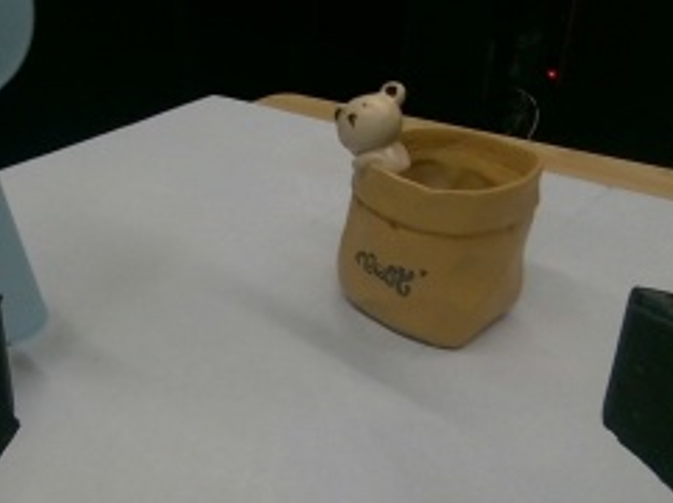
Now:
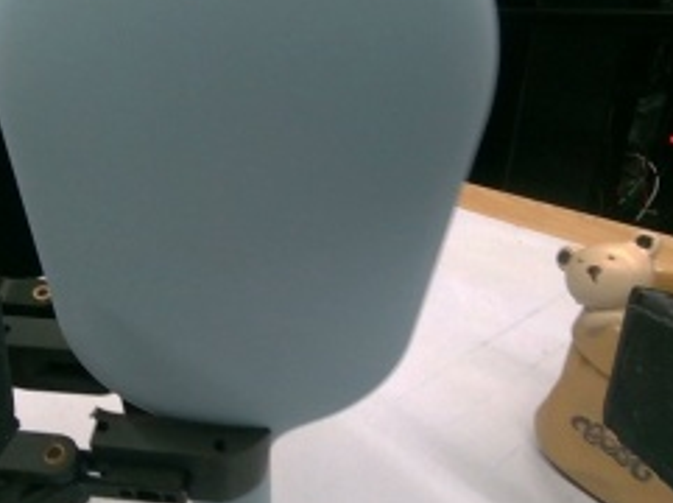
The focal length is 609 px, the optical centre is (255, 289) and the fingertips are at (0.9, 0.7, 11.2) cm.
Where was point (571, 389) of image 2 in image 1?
[353, 230]
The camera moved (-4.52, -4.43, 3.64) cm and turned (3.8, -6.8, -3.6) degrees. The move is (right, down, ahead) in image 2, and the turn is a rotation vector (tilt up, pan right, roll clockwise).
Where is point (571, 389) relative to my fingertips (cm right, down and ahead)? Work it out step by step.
Match in image 1: (353, 230)
Lens distortion: small
Without the rotation = (353, 230) rotated by (-3.8, 6.8, 3.6) degrees = (431, 278)
Shift in x = 431 - 571 = -140 px
Pixels from centre = 431 - 255 = 176 px
Depth = (focal length · move right - pixels from centre · move ahead) / shift = (609 · (-4.52) - 176 · 3.64) / (-140) = (-2752.68 - 640.64) / (-140) = -3393.32 / (-140) = 24.2 cm
Right of the camera = (x - centre x) · depth / focal length = (571 - 255) · 24.2 / 609 = 12.6 cm
Down from the camera = (y - centre y) · depth / focal length = (389 - 289) · 24.2 / 609 = 4.0 cm
Offset = (right, down, depth) - fingertips = (12.6, 4.0, 24.2) - (0.9, 0.7, 11.2) = (11.7, 3.3, 13.0) cm
Is that point where the fingertips would close? no
